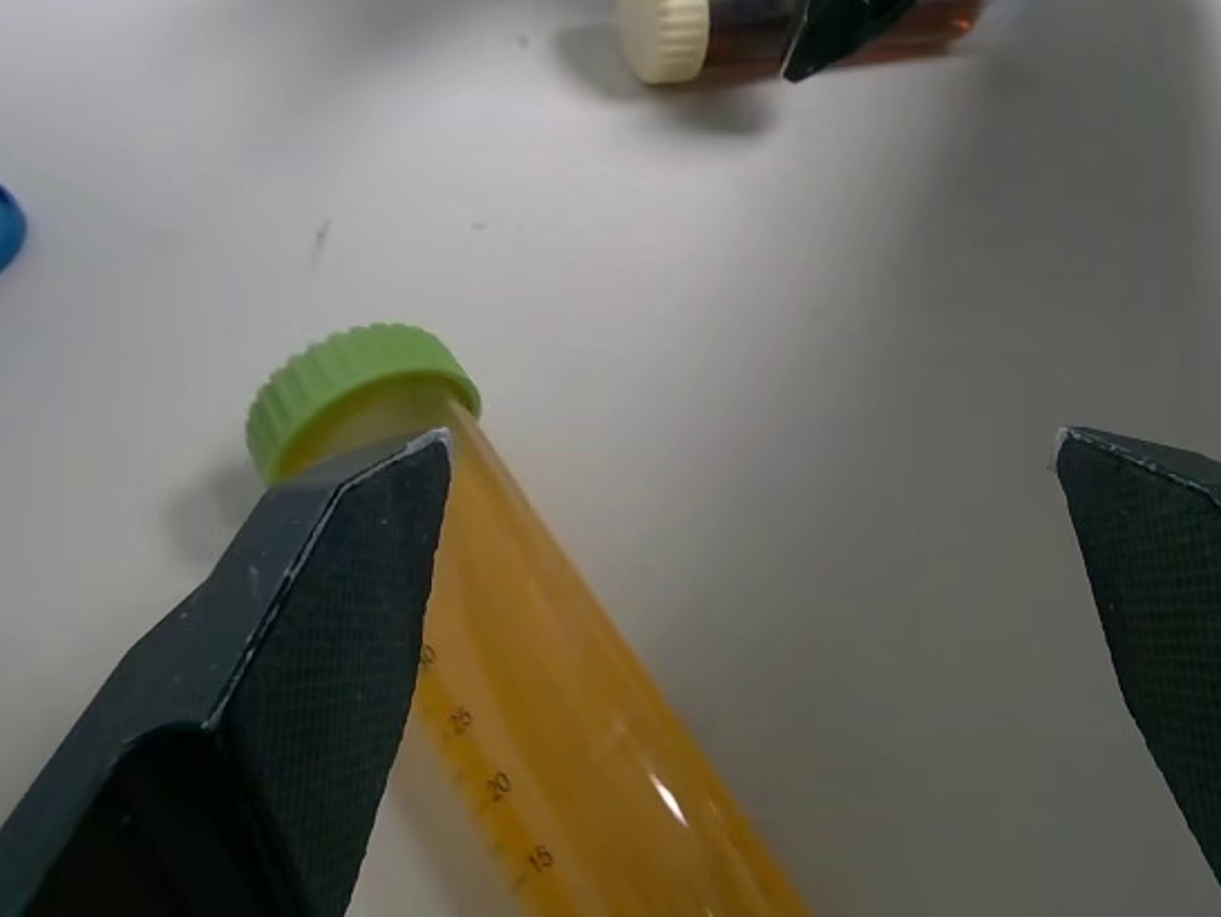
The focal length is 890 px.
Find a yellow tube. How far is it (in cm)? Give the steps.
Pixel: (566, 714)
Edge pixels: (432, 746), (614, 628)
Size in pixels = √((614 − 432)² + (746 − 628)²) = 217 px
Real size ≈ 2.8 cm
Depth = focal length × real size ÷ size in pixels = 890 × 2.8 ÷ 217 = 11.5 cm
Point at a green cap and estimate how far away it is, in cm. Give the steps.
Pixel: (356, 358)
Edge pixels: (247, 424), (454, 358)
Size in pixels = √((454 − 247)² + (424 − 358)²) = 217 px
Real size ≈ 3.2 cm
Depth = focal length × real size ÷ size in pixels = 890 × 3.2 ÷ 217 = 13.1 cm
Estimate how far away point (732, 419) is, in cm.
15.9
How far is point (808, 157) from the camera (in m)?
0.209
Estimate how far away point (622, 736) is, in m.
0.110
